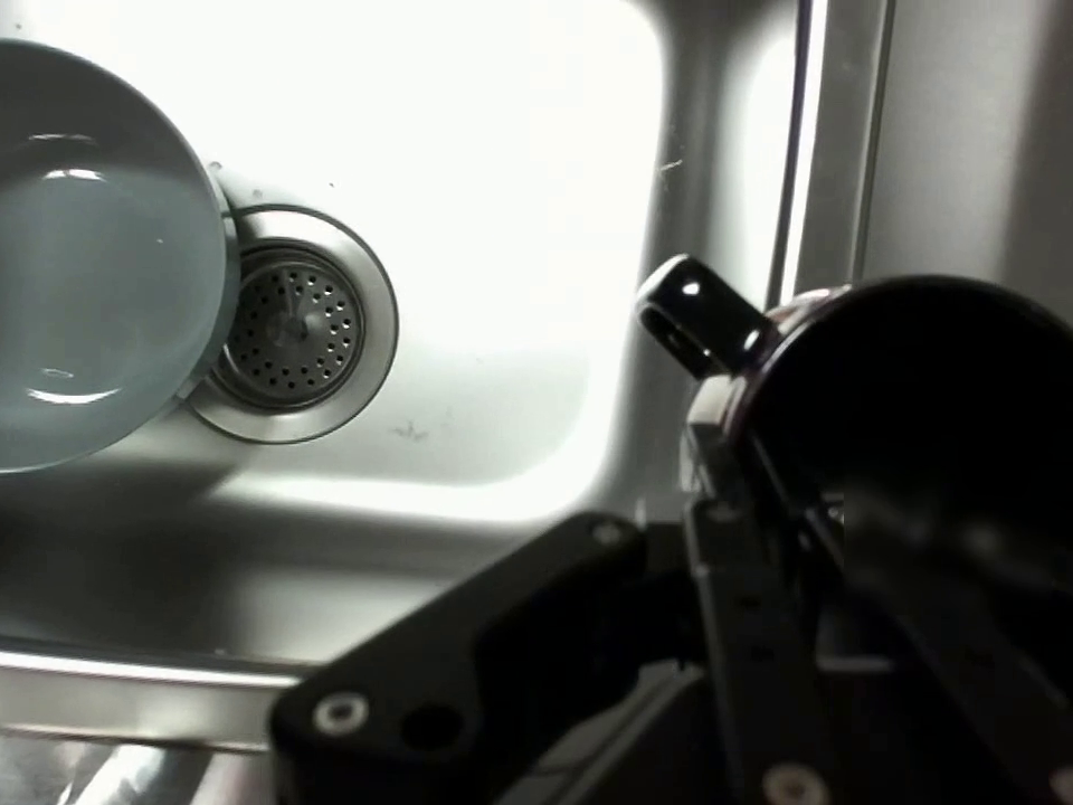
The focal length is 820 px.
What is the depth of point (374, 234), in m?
0.41
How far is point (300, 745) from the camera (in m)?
0.08
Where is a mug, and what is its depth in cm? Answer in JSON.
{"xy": [951, 391], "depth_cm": 19.3}
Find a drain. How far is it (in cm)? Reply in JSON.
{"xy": [292, 331], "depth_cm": 41.3}
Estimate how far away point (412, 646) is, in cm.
9.6
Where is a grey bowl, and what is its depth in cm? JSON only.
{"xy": [40, 268], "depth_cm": 39.8}
